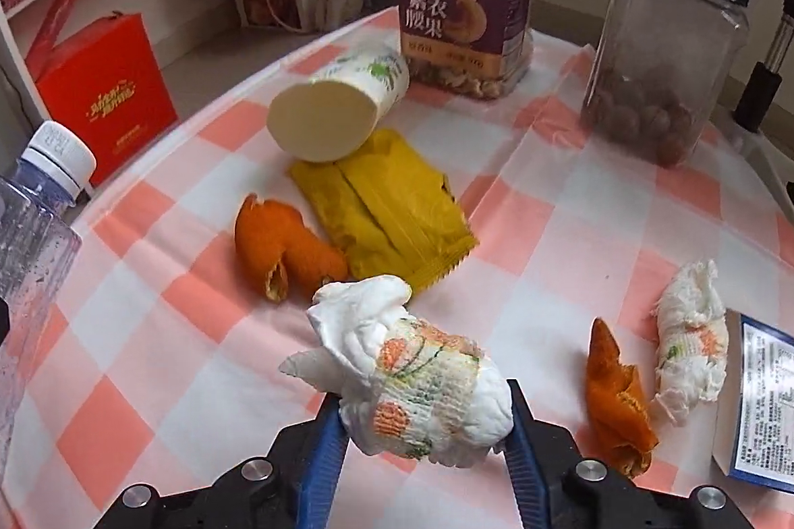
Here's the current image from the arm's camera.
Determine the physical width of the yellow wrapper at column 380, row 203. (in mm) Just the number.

70

